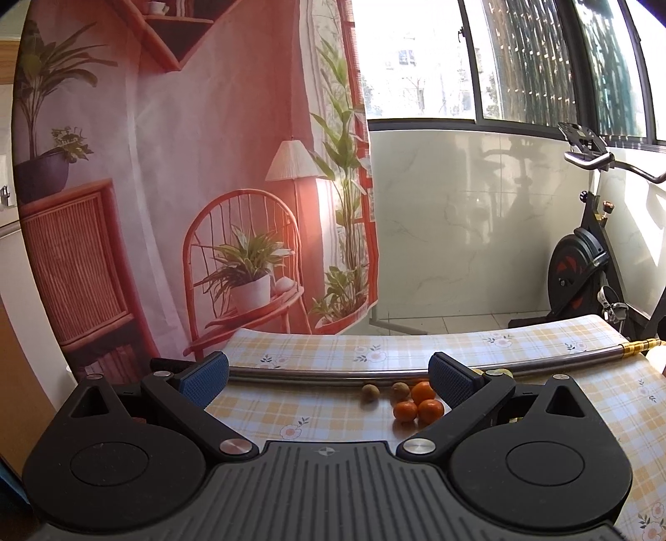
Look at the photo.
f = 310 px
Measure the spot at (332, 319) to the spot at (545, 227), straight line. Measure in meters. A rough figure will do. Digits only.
1.2

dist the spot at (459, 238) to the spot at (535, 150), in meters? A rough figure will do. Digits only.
0.7

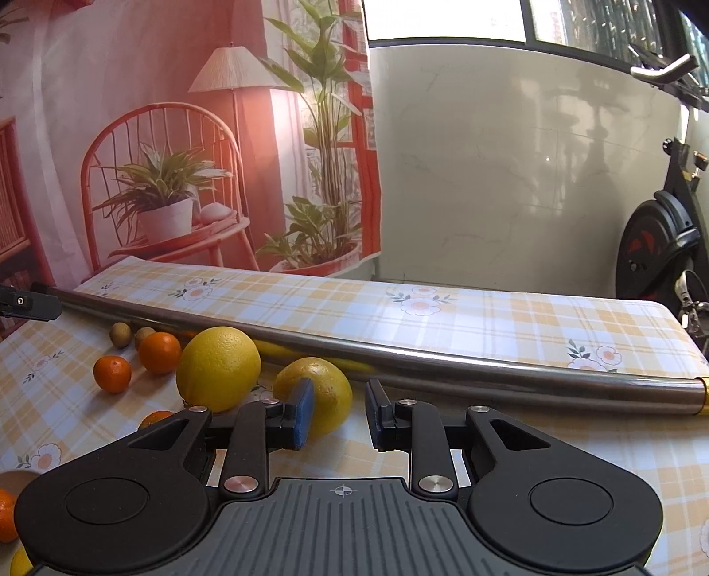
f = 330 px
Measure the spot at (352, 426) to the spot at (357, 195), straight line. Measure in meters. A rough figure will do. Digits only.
0.9

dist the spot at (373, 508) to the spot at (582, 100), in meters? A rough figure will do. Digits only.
1.4

